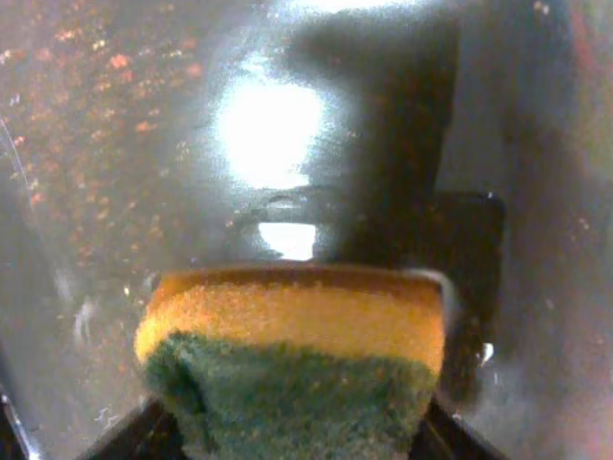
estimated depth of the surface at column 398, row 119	7.8 centimeters
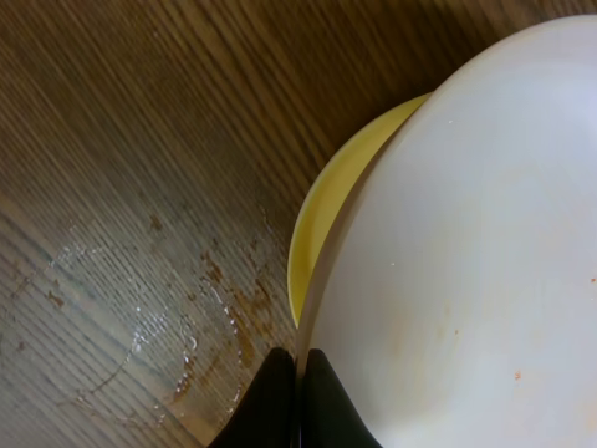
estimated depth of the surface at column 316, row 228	20.3 centimeters
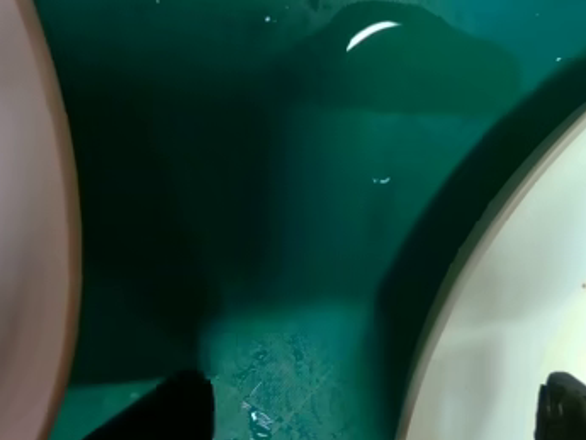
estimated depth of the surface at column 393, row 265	10.7 centimeters
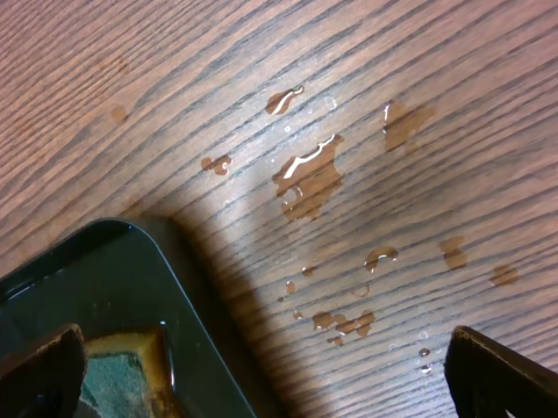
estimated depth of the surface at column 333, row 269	19.6 centimeters
